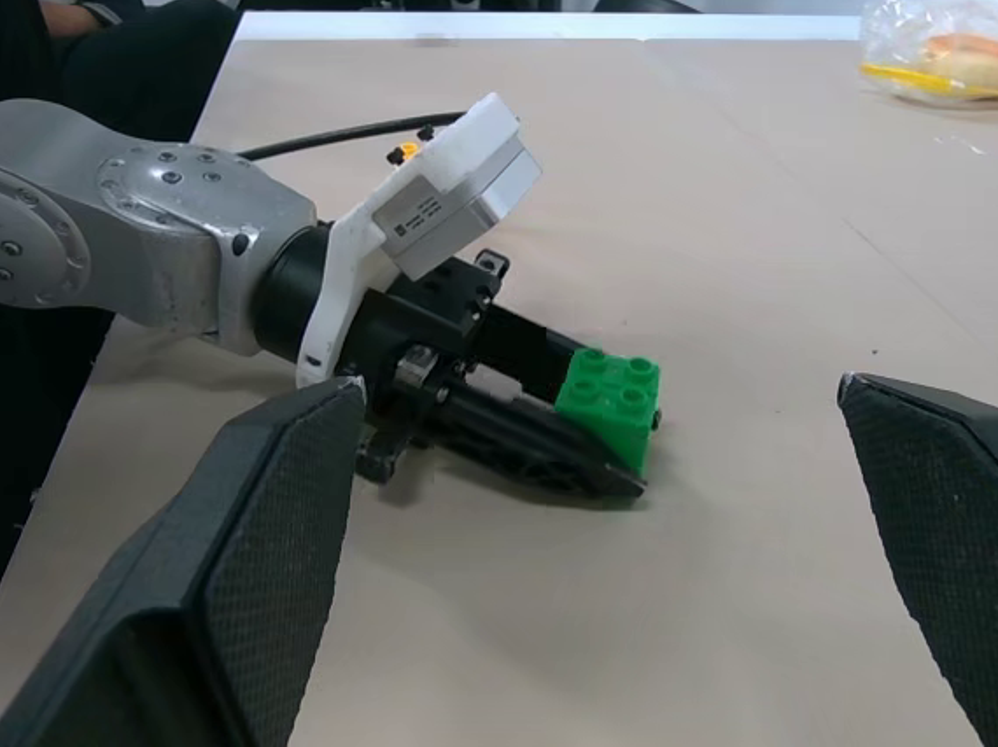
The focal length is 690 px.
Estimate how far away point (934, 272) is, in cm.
36.6
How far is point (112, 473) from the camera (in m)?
0.23
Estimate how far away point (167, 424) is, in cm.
24.6
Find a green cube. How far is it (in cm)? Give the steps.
Position in the image: (610, 392)
Edge pixels: (558, 399), (653, 420)
Apparent size = √((653 - 558)² + (420 - 399)²) = 97 px
True size ≈ 3.0 cm
Distance = focal length × true size / apparent size = 690 × 3.0 / 97 = 21.3 cm
